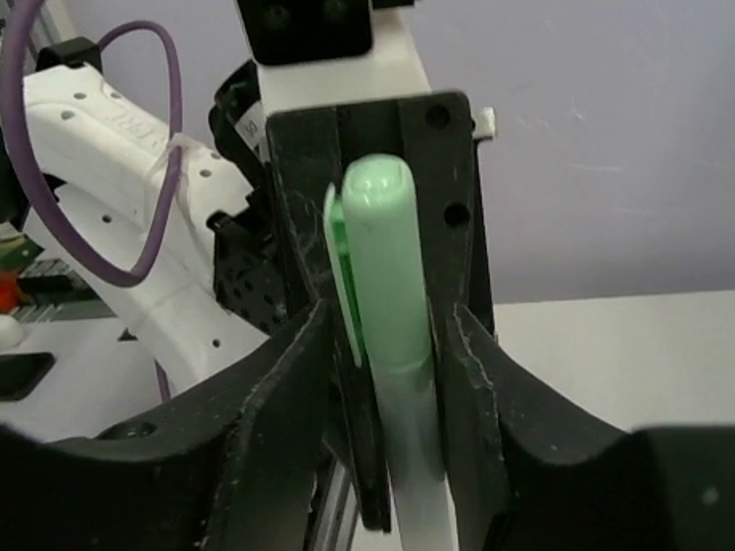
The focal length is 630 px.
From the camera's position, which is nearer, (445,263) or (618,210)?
(445,263)

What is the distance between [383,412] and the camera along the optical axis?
145 millimetres

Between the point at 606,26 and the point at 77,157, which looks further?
the point at 606,26

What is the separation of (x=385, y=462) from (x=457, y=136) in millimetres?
98

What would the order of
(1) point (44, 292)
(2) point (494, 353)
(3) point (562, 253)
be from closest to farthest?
(2) point (494, 353), (3) point (562, 253), (1) point (44, 292)

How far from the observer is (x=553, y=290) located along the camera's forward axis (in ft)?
2.520

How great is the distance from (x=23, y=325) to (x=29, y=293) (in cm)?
10.7

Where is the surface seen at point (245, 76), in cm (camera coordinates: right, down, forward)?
(-5.3, -8.7, 27.3)

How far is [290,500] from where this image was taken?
0.089m

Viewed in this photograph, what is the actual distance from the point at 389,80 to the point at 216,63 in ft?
1.731

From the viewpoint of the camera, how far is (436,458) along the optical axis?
0.150 metres

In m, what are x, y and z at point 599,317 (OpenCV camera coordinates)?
(0.259, 0.047, 0.686)

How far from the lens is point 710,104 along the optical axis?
610mm

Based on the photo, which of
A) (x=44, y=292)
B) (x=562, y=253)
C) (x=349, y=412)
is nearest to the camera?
(x=349, y=412)

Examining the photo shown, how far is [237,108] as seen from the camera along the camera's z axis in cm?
28.1

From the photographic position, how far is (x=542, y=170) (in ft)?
2.250

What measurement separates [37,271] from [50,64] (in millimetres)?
701

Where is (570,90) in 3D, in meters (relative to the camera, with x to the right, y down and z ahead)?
(0.212, -0.192, 0.630)

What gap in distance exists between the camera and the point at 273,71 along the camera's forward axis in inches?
8.49

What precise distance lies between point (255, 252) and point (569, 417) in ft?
0.838

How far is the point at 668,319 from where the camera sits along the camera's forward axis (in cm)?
65.7

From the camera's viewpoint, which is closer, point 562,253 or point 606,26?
point 606,26

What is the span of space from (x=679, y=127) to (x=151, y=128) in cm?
52.4
